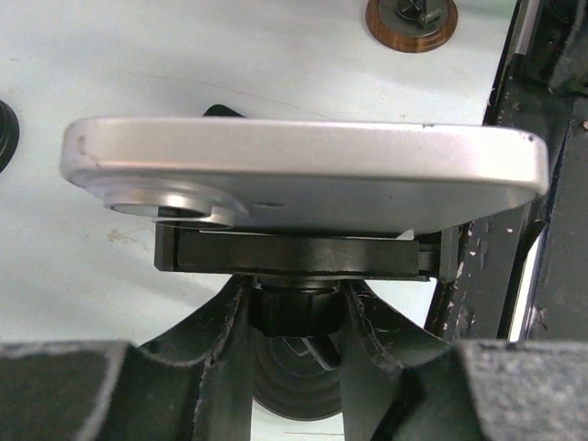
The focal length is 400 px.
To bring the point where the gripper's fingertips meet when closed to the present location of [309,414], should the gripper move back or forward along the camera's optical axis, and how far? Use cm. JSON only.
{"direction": "forward", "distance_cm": 12.7}

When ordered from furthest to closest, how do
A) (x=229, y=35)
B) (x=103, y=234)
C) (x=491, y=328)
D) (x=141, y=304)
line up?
(x=229, y=35) > (x=103, y=234) > (x=141, y=304) > (x=491, y=328)

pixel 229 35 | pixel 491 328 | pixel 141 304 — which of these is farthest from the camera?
pixel 229 35

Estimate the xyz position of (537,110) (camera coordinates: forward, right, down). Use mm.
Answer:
(357, 227, -102)

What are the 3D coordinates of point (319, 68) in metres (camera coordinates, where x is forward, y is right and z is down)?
(0.390, 0.025, -0.150)

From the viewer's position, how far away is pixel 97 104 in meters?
0.391

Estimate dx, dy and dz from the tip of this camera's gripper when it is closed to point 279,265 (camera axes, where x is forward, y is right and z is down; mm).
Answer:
(-49, -6, -7)

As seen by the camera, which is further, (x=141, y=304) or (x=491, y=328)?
(x=141, y=304)

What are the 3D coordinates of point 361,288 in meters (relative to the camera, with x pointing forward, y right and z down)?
(0.107, 0.018, 0.019)

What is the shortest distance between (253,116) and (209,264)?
11.55 inches

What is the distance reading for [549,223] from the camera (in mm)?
318

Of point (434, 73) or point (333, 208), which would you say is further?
point (434, 73)

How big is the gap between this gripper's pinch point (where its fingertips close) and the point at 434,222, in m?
0.077

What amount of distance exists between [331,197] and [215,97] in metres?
0.354

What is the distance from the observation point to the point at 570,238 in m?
0.313

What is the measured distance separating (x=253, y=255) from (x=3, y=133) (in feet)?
1.260

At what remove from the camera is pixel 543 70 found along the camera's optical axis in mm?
363

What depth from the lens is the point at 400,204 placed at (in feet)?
0.208

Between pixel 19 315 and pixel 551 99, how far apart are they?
1.650 ft

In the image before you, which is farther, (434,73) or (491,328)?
(434,73)

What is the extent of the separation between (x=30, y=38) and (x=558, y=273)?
55.7 centimetres

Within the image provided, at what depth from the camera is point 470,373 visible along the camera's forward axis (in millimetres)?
32

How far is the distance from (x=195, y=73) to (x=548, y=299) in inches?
14.76

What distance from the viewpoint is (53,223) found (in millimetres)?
351

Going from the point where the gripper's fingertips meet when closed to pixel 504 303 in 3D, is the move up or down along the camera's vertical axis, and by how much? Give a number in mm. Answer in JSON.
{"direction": "down", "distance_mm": 47}

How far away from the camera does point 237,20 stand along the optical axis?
417 millimetres

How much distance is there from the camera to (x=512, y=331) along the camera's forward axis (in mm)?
295
